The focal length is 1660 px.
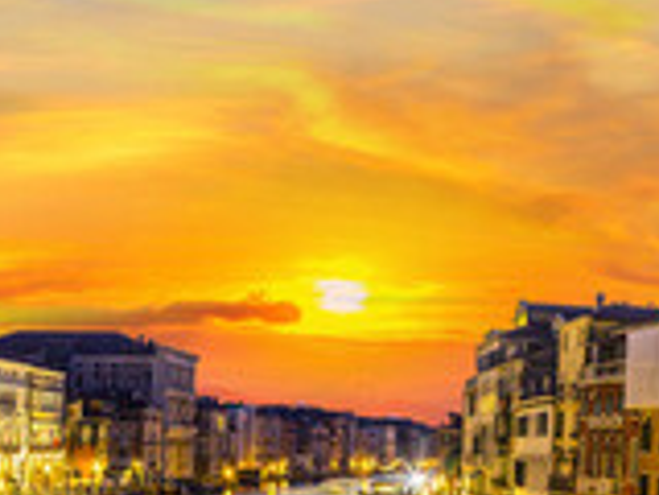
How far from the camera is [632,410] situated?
50066 mm

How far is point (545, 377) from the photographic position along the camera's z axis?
70045 mm

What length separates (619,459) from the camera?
5187cm

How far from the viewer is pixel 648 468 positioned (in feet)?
161

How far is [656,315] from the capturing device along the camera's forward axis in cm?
6474

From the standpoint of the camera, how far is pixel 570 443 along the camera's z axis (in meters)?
59.5
